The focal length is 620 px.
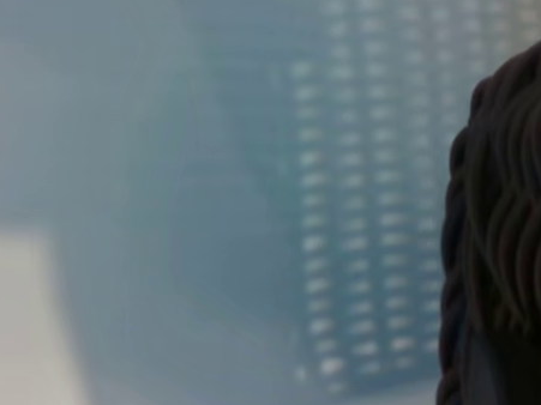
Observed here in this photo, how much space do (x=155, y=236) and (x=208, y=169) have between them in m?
0.016

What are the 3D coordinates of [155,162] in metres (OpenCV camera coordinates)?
(-0.021, -0.007, 0.114)

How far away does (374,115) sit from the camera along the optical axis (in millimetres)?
130

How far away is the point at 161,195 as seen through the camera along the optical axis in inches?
4.54

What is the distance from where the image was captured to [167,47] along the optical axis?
0.112m

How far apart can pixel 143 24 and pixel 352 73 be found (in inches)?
1.71

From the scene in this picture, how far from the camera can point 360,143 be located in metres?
0.129

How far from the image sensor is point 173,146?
0.115 meters

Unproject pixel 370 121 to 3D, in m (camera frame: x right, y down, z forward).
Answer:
(0.021, -0.017, 0.130)

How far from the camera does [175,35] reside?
4.42 inches

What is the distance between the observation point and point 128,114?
111 millimetres

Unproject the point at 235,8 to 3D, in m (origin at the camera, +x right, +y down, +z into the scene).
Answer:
(-0.007, -0.037, 0.116)

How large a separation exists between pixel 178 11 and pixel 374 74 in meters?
0.043

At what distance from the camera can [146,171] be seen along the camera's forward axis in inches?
4.47

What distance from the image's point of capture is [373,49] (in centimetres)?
12.8
